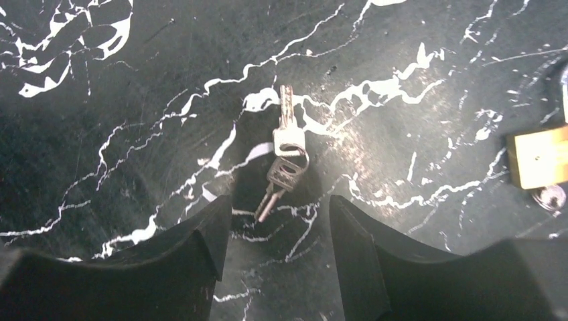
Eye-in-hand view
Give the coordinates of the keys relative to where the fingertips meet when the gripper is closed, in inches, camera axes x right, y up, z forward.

(0.4, 1.1, 0.8)

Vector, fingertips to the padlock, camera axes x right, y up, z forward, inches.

(5.8, 0.8, 0.4)

